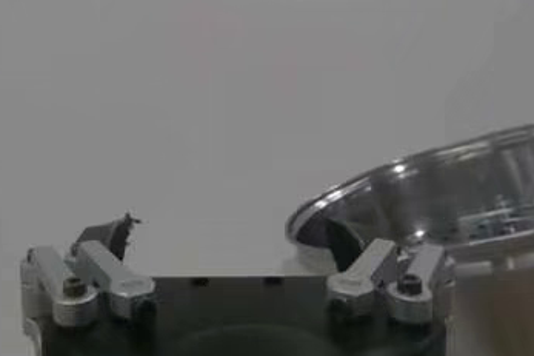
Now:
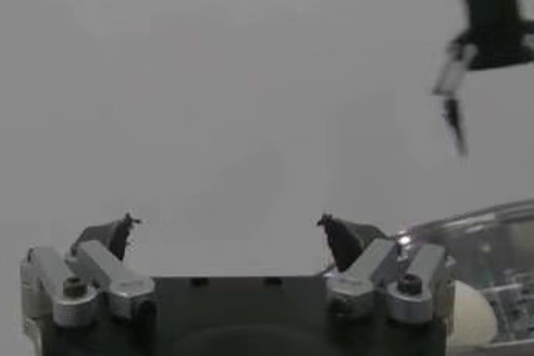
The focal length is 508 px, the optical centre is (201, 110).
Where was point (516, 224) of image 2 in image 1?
[508, 150]
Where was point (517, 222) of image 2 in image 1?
[510, 148]
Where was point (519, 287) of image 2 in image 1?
[508, 211]
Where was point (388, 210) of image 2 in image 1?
[383, 148]
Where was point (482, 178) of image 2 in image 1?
[477, 116]
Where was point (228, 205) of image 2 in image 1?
[225, 146]
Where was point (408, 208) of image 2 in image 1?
[403, 147]
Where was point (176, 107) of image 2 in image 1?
[170, 49]
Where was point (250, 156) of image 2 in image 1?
[245, 97]
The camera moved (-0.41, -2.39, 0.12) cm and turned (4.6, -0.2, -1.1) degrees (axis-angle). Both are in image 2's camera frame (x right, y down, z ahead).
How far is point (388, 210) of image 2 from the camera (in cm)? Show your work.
In image 1: (383, 148)
Lens distortion: small
Corrected for the turn = (383, 148) rotated by (-4.6, 0.2, 1.1) degrees = (386, 193)
Parallax in y = 193 - 210 = -17 px
Pixels from centre = 193 - 110 = 83 px
Depth = (focal length × move down - pixels from centre × move ahead) / parallax = (508 × (-2.39) - 83 × 0.12) / (-17) = (-1214.12 - 9.96) / (-17) = -1224.08 / (-17) = 72.0 cm
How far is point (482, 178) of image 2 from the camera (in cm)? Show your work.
In image 1: (477, 116)
Lens distortion: small
Corrected for the turn = (477, 116) rotated by (-4.6, 0.2, 1.1) degrees = (480, 162)
Parallax in y = 162 - 178 = -16 px
Pixels from centre = 162 - 110 = 52 px
Depth = (focal length × move down - pixels from centre × move ahead) / parallax = (508 × (-2.39) - 52 × 0.12) / (-16) = (-1214.12 - 6.24) / (-16) = -1220.36 / (-16) = 76.3 cm
